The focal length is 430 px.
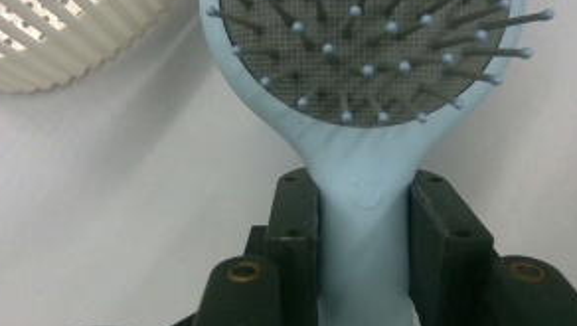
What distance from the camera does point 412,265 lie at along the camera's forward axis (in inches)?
3.42

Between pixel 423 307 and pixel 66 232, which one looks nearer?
pixel 423 307

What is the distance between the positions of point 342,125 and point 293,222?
23 mm

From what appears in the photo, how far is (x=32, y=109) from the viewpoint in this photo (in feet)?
0.643

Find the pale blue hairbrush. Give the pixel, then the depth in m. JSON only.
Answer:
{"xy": [370, 46], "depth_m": 0.083}

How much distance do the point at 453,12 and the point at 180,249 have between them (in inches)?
5.11

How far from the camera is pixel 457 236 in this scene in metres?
0.072

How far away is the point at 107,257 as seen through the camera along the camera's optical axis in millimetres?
172

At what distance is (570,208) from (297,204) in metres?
0.118

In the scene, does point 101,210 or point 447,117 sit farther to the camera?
point 101,210

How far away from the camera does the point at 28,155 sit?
190 millimetres

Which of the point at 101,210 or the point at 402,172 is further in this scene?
the point at 101,210

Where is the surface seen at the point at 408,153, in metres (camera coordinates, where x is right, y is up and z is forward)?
(0.025, 0.002, 0.087)

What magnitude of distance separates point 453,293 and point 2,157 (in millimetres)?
194

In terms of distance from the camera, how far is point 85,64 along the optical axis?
182 mm

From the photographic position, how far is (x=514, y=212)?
0.493 feet

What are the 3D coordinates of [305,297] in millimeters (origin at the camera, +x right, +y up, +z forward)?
(3, -24, 75)

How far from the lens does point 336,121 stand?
87 mm
